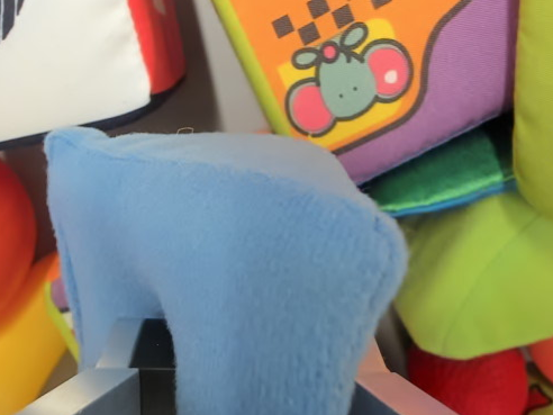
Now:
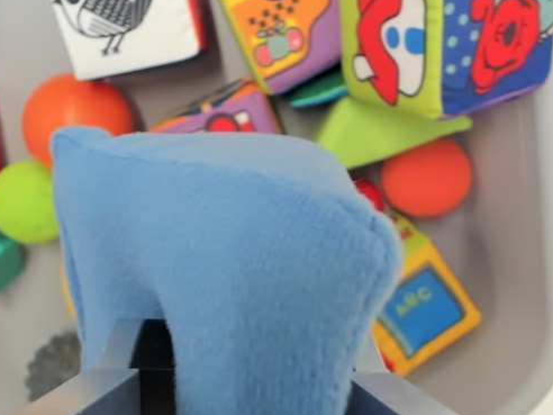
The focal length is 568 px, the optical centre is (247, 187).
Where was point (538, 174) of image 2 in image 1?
out of view
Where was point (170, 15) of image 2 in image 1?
[80, 12]
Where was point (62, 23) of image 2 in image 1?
out of view
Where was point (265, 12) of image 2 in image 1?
[317, 4]
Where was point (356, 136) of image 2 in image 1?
[519, 285]
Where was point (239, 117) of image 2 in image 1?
hidden
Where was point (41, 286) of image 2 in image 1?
out of view
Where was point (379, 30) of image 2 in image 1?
out of view
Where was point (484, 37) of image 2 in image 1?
out of view
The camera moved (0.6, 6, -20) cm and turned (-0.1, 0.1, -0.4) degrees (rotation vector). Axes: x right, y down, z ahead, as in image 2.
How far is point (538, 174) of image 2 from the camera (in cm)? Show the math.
Same point in image 1: out of view, so can't triangulate
Estimated depth ~ 33.6 cm
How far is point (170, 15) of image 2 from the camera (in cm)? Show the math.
Same point in image 1: (80, 12)
Lens distortion: small
Corrected for the turn = (80, 12) rotated by (0.1, -0.1, 0.4) degrees = (80, 10)
Disparity in x = 80 - 170 = -90 px
Pixels from centre = 80 - 247 = -167 px
Depth = (focal length * move right - pixels from centre * move ahead) / disparity = (568 * 0.6 - (-167) * (-20)) / (-90) = (340.8 - 3340) / (-90) = -2999.2 / (-90) = 33.3 cm
